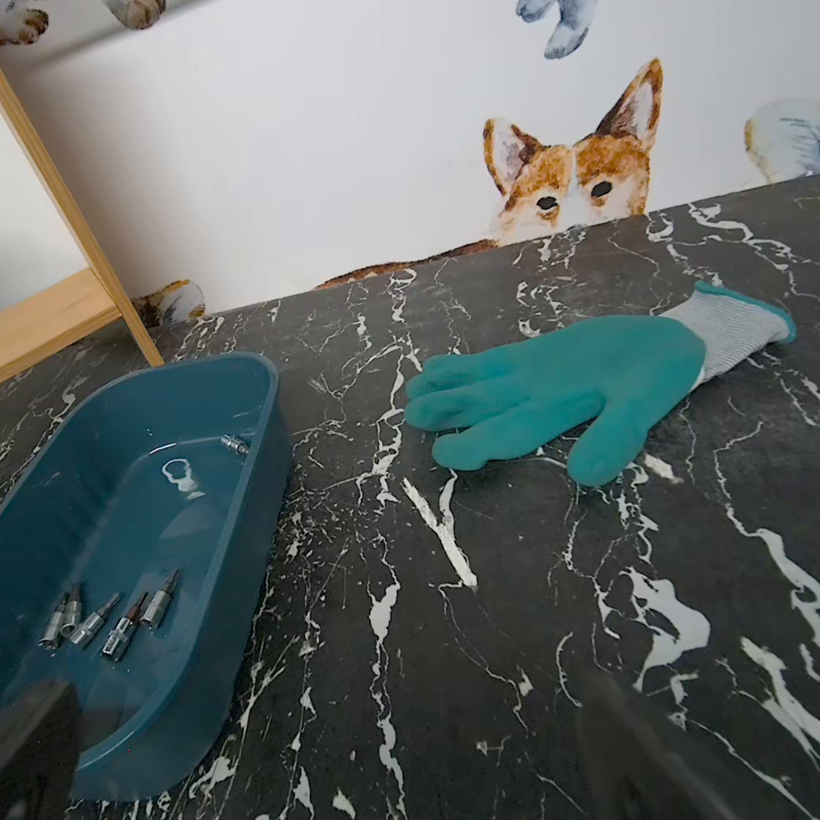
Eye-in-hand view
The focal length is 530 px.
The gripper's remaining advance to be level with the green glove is twenty-three centimetres.
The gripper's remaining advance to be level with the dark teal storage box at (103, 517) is twenty-four centimetres.
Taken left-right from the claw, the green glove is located seventeen centimetres right.
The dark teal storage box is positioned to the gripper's left.
